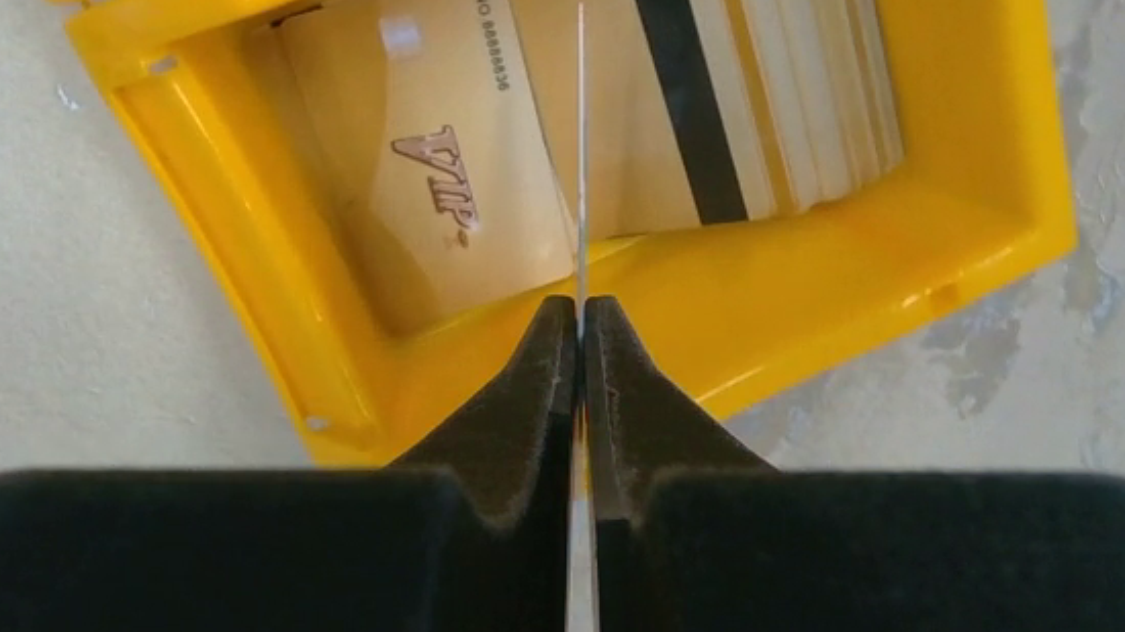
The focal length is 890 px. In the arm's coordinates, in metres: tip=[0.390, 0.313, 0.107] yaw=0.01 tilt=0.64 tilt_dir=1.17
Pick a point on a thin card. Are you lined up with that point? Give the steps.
Thin card: pixel (577, 125)
Spot straight below the gripper: (499, 193)
Error right in the image ≈ 0.019 m
Error up in the image ≈ 0.016 m
Image right, in the arm's axes = (cos(yaw), sin(yaw)) = (cos(0.01), sin(0.01)) = (1.000, 0.010)
Image up, in the arm's axes = (-sin(yaw), cos(yaw)) = (-0.010, 1.000)
Move = error right * image right + error up * image up = 0.019 * (1.000, 0.010) + 0.016 * (-0.010, 1.000) = (0.019, 0.016) m
Target = tip + move = (0.390, 0.313) + (0.019, 0.016) = (0.409, 0.329) m
Distance to move = sqrt(0.019^2 + 0.016^2) = 0.025 m
Lined up (within 0.02 m)? 0.025 >= 0.02, so no
